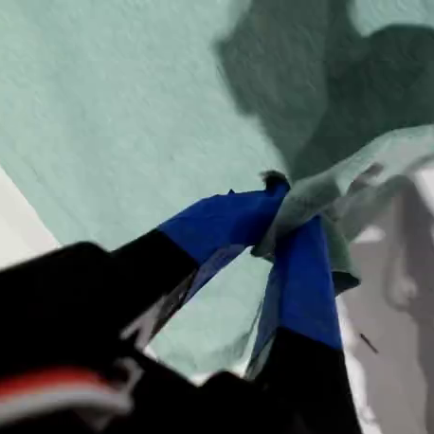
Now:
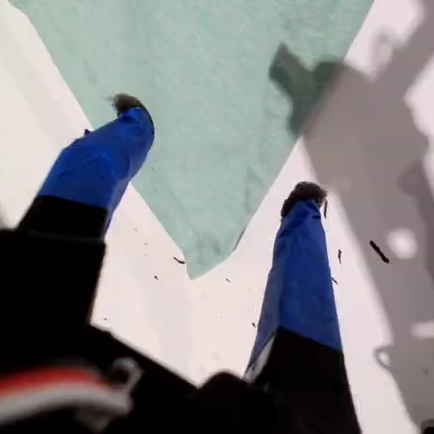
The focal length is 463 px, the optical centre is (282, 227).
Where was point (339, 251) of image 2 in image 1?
hidden
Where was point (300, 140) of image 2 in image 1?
hidden
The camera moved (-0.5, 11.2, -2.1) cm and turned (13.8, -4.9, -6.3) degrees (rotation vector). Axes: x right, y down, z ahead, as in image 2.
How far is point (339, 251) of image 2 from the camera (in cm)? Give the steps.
Match in image 1: hidden, so can't triangulate
Depth by eye ≈ 28.6 cm
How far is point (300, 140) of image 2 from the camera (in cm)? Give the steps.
Match in image 1: hidden, so can't triangulate
Depth by eye ≈ 27.4 cm
